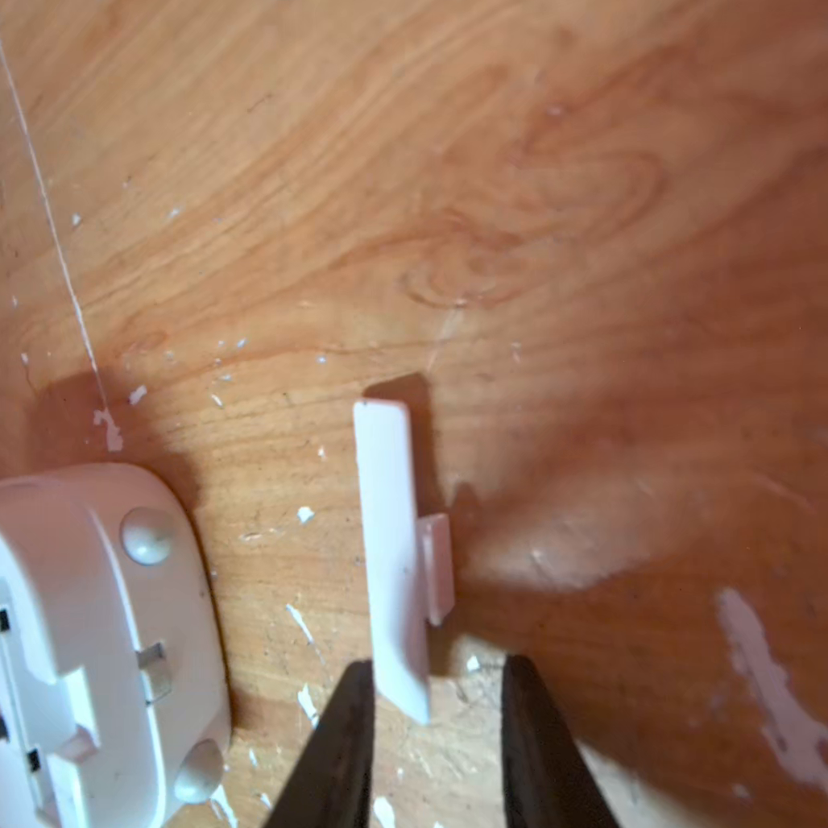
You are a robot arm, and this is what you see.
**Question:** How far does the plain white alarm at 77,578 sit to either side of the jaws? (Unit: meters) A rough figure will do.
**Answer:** left by 0.09 meters

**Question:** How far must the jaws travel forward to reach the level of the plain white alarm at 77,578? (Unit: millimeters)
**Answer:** 31 millimeters

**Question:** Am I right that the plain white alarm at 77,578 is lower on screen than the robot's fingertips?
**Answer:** no

